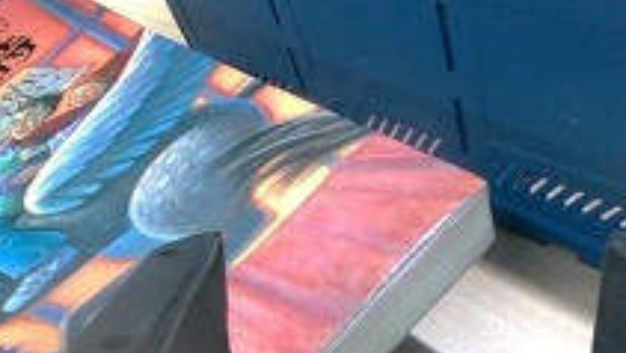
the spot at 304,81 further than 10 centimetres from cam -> Yes
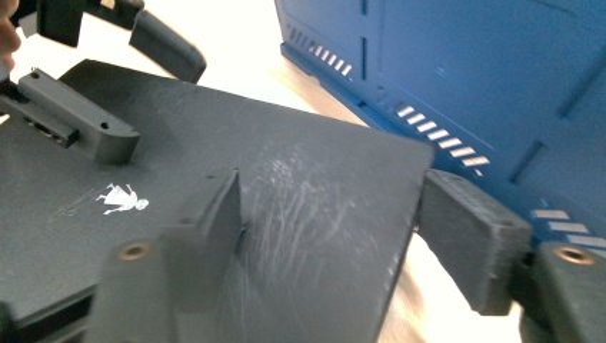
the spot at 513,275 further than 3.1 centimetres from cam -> Yes
